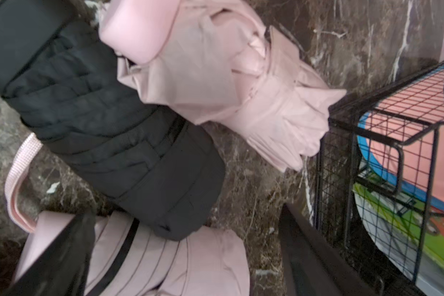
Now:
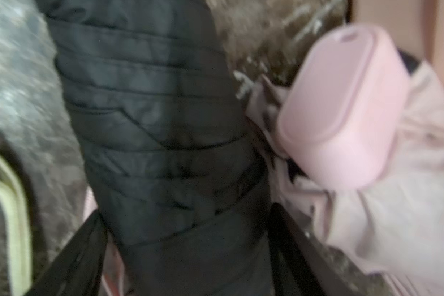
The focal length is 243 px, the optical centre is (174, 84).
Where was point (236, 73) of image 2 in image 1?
[87, 2]
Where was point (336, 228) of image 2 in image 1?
[151, 88]
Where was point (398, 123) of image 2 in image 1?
[179, 2]
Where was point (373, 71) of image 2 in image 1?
out of view
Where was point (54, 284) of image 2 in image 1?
on the gripper
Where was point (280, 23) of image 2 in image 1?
out of view
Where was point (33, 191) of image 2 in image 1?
out of view
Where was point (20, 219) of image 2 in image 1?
out of view
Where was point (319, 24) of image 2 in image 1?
out of view
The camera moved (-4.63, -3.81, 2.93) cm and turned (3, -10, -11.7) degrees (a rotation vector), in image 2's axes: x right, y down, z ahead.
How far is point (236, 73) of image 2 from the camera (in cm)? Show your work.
Same point in image 1: (87, 2)
Lens distortion: small, but non-square pixels can throw off triangulation
Depth ~ 11.8 cm
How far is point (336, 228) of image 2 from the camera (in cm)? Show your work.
Same point in image 1: (151, 88)
Lens distortion: small, but non-square pixels can throw off triangulation
Depth ~ 8.1 cm
